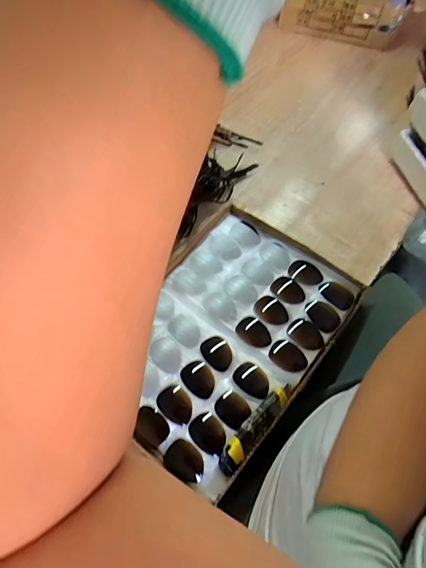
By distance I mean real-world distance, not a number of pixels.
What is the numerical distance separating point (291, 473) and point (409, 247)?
489mm

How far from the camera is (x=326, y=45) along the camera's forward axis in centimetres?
110.9

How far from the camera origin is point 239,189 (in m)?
0.815

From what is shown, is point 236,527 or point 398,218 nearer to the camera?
point 236,527

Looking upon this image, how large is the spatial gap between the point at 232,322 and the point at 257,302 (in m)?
0.063

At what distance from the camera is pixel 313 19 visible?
114.6cm

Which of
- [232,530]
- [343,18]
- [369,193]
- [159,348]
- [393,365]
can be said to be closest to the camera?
[232,530]

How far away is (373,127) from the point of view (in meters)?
0.966

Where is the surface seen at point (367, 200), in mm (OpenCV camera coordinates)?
(334, -180, 792)

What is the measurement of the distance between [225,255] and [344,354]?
10.79 inches

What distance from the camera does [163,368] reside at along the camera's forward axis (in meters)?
0.587

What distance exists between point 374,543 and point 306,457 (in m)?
0.228

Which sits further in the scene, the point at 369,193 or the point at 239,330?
the point at 369,193

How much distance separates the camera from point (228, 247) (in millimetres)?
691

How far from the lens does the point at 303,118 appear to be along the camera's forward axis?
0.936m

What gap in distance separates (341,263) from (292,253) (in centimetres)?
11.5

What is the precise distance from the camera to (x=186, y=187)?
0.380 ft

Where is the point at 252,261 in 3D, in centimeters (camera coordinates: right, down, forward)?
(7.2, -4.1, 67.6)

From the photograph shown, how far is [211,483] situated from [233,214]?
0.470 metres

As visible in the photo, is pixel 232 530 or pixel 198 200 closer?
pixel 232 530

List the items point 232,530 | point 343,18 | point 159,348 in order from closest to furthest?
point 232,530 < point 159,348 < point 343,18

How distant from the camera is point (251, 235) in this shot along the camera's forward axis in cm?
70.2

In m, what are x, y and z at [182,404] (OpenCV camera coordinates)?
(-0.050, 0.195, 0.592)
